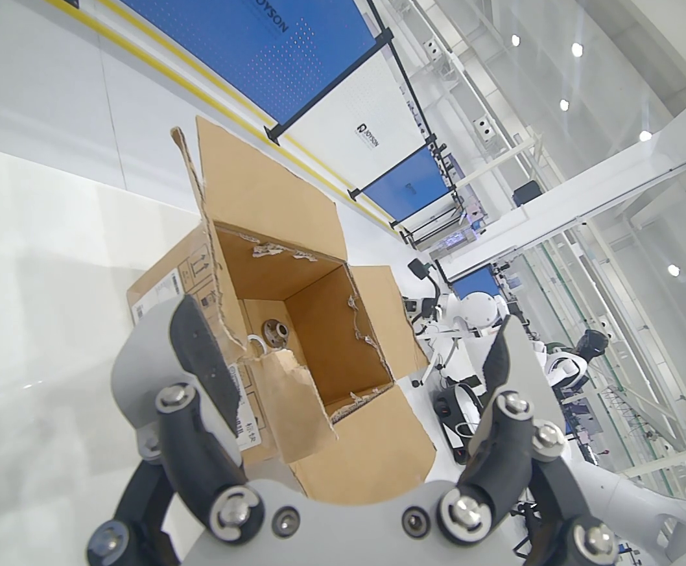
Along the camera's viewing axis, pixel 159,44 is 1.8 m out.
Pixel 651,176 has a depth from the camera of 5.1 m.
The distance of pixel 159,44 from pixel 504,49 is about 8.0 m.
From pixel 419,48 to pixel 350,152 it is 5.1 m.
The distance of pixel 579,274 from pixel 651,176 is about 2.4 m.
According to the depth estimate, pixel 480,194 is 7.0 m from the camera.
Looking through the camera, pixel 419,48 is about 6.5 m away.
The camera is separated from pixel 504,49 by 7.0 m.
